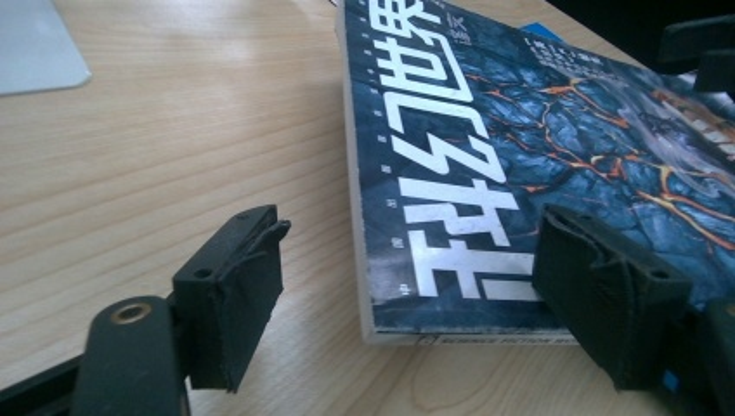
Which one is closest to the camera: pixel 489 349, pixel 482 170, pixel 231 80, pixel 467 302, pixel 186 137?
pixel 467 302

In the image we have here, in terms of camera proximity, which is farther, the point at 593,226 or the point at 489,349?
the point at 489,349

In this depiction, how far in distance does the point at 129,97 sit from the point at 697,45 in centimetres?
36.4

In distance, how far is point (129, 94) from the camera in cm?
17.3

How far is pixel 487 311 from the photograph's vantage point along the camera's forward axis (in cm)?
8.8

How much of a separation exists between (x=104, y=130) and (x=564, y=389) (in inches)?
8.44

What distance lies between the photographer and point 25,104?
0.501ft

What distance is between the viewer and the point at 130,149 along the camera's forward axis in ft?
0.506

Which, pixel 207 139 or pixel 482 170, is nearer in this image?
pixel 482 170

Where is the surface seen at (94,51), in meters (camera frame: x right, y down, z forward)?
(-0.135, -0.077, 0.184)

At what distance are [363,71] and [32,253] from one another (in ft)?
0.407

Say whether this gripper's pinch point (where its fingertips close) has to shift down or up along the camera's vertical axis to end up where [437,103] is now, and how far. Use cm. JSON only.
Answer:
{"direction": "up", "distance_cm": 4.5}

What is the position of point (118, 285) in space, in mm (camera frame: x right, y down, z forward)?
(-80, 25, 121)

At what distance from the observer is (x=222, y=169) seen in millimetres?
163

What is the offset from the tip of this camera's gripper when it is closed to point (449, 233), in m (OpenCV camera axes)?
(0.009, -0.001, -0.023)

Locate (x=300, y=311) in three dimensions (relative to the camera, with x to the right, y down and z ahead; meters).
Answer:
(-0.024, 0.037, 0.134)

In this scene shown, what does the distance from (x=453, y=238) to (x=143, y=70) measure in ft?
0.592

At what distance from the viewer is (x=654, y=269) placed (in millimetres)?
63

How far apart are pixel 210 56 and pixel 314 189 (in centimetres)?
10.6

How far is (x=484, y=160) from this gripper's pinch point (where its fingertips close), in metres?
0.034

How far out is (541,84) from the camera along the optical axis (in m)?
0.184

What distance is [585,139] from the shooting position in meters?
0.161

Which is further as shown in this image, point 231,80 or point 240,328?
point 231,80

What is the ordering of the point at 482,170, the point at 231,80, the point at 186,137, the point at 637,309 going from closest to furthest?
the point at 637,309
the point at 482,170
the point at 186,137
the point at 231,80

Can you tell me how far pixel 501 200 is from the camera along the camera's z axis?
4.03 inches

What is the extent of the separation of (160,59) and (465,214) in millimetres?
183

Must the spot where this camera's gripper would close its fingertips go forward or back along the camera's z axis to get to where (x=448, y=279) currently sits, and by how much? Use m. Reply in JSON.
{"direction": "back", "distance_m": 0.032}
